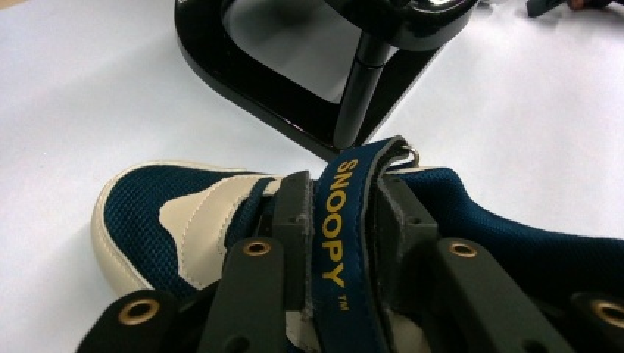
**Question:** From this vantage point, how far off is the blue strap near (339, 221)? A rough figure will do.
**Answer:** 9 centimetres

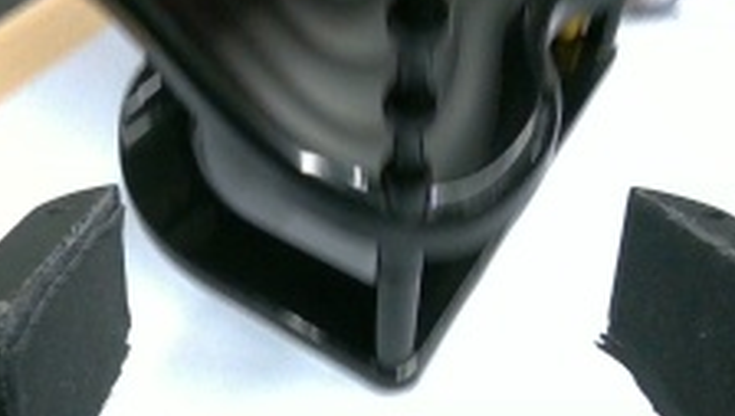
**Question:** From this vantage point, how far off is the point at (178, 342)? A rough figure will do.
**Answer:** 32 centimetres

